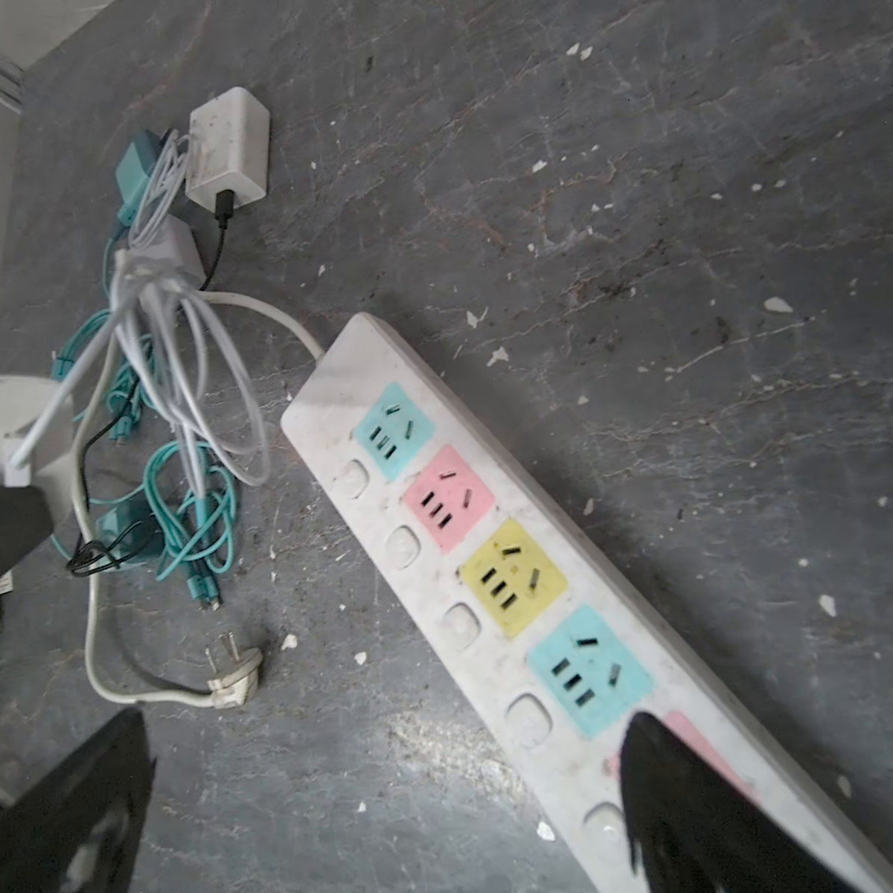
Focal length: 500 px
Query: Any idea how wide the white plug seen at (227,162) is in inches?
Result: 2.2 in.
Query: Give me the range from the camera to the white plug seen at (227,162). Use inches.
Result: 12.8 in.
